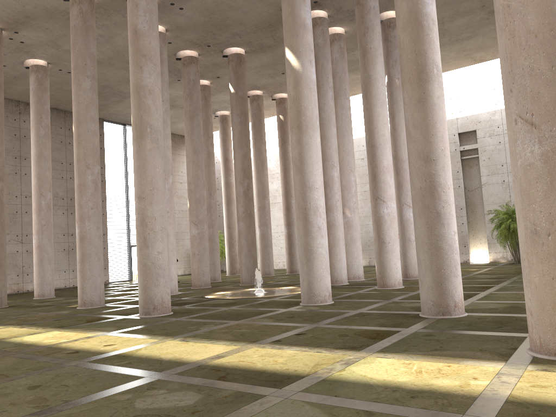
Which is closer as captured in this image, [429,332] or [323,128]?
[429,332]

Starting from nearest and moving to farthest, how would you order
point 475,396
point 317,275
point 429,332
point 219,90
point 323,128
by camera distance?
point 475,396, point 429,332, point 317,275, point 323,128, point 219,90

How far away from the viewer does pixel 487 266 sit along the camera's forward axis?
2312 centimetres

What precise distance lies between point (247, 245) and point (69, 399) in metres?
15.6

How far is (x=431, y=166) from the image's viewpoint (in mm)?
9181

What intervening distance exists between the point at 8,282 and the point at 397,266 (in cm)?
2053

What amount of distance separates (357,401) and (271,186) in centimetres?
3047

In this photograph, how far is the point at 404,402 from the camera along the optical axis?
4.42m

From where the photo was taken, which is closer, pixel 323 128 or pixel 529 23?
pixel 529 23

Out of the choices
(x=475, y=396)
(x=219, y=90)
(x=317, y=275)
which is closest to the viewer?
(x=475, y=396)

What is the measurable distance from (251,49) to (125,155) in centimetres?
1440

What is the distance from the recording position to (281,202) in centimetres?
3425

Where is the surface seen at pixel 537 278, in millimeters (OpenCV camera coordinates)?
(3084, 836, 5728)

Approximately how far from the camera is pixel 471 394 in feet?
14.8

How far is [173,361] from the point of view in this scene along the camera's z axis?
265 inches

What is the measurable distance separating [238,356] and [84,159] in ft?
36.0

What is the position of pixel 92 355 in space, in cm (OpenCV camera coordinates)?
(-290, 230, 753)

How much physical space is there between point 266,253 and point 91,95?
44.9 feet

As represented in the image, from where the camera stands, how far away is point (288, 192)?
27790 mm

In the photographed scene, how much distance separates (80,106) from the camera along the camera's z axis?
1560cm

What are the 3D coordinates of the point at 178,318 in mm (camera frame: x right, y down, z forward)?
(-2315, 2568, 11189)

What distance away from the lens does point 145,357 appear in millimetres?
7110

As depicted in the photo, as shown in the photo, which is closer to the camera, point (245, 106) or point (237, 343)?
point (237, 343)
